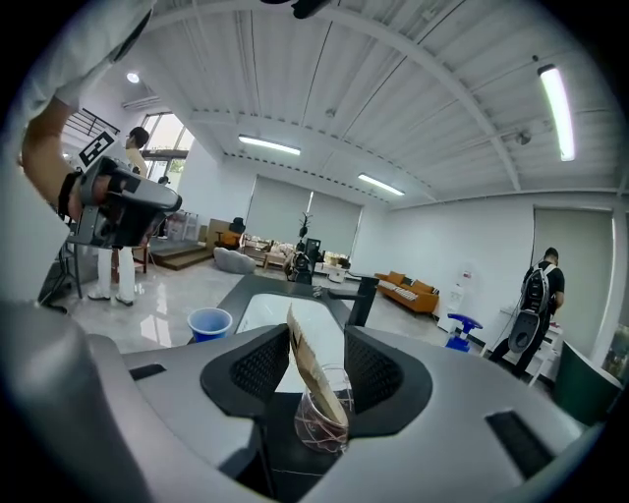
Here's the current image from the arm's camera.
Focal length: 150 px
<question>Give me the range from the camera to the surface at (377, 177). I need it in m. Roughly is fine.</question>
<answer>About 3.2 m from the camera.</answer>
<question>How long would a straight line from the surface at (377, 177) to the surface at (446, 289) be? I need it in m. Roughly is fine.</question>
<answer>About 3.0 m, straight-line.</answer>
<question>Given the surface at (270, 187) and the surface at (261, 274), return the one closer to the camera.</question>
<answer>The surface at (261, 274), I think.</answer>
